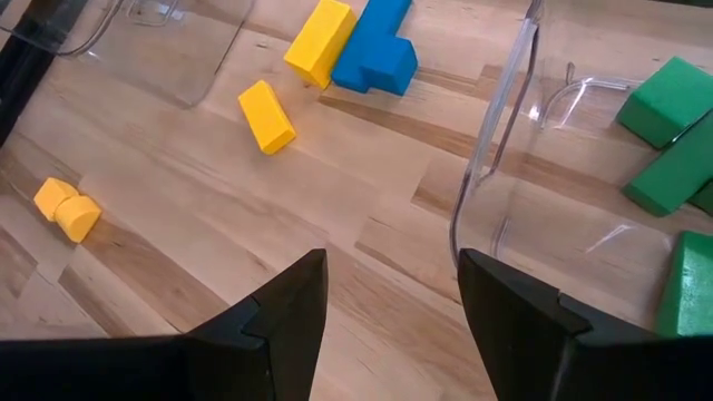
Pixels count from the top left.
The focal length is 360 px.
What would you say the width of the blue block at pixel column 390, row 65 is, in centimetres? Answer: 3.9 centimetres
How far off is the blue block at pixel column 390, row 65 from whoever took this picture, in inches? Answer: 10.0 inches
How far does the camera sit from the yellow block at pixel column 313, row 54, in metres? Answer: 0.280 metres
